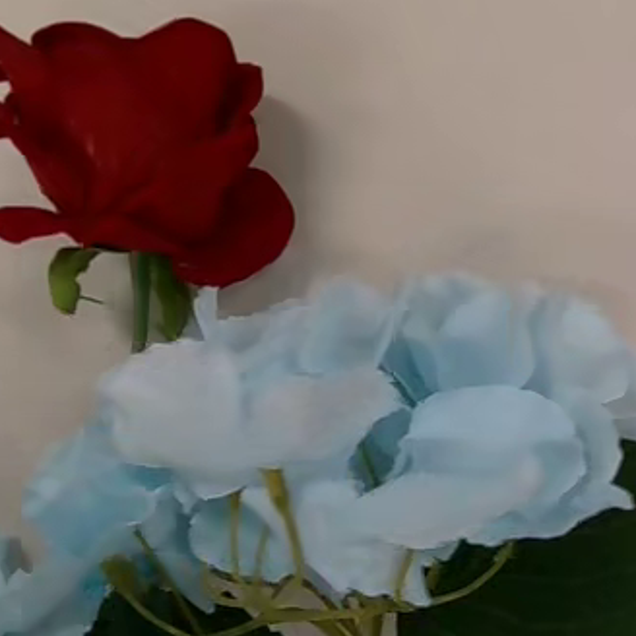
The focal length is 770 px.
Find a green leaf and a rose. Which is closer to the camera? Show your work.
Green leaf: at (547, 617), depth ≈ 16.3 cm
Rose: at (169, 140), depth ≈ 20.3 cm
Depths: 16.3 < 20.3
Closer: green leaf
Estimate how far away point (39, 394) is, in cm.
26.3
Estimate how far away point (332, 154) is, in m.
0.241
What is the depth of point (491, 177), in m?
0.224
